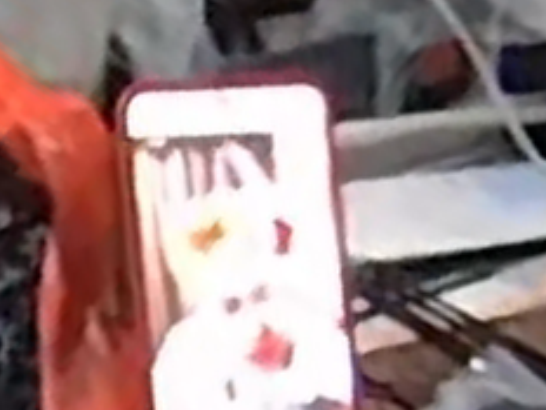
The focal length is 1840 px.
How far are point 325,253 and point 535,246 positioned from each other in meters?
0.310

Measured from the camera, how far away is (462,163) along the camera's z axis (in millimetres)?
991

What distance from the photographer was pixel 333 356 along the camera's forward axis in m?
0.654

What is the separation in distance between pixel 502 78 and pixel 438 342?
17.6 centimetres

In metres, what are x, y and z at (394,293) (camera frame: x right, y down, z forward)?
(0.059, 0.043, 0.897)

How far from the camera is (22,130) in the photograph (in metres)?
0.661

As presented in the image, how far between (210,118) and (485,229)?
322 millimetres

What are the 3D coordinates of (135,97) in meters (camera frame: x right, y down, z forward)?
(-0.048, -0.038, 0.648)

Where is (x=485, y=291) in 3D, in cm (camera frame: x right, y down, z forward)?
(10.5, 4.2, 90.2)

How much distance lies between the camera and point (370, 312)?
2.853 feet

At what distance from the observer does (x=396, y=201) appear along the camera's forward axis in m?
0.942

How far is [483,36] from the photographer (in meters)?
0.953

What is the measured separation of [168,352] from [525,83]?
393mm

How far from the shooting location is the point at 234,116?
25.79 inches

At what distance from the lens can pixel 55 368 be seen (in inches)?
25.07

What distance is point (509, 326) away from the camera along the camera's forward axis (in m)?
0.881
